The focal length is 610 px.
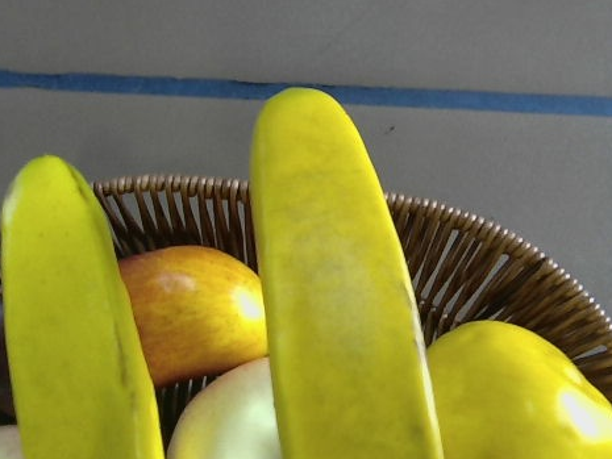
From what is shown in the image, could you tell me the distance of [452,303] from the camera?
269 millimetres

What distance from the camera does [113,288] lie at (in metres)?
0.194

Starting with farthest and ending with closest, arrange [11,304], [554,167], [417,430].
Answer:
[554,167] → [11,304] → [417,430]

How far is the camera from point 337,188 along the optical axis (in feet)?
0.444

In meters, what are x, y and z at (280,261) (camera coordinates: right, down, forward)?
(-0.005, 0.007, 0.131)

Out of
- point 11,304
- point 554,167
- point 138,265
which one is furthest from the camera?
point 554,167

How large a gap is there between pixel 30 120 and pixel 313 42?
149 mm

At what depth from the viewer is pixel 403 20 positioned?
1.029 feet

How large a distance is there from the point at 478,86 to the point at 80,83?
202mm

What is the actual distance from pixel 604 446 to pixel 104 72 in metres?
0.278

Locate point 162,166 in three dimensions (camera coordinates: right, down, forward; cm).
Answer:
(-7.1, -3.1, 30.3)

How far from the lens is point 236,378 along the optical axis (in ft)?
0.721

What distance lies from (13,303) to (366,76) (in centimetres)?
19.7

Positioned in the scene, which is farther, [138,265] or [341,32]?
[341,32]

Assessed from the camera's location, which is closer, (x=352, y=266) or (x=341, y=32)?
(x=352, y=266)

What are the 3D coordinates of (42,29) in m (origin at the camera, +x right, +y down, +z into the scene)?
(-0.138, -0.105, 0.321)

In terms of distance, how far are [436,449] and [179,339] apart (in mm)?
130

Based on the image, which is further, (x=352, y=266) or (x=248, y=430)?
(x=248, y=430)

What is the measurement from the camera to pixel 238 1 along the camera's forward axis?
32.0cm

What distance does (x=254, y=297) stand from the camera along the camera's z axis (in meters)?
0.240

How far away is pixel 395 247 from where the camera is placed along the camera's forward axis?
0.429 feet

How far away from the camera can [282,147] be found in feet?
0.471

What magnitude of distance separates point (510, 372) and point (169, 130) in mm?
198
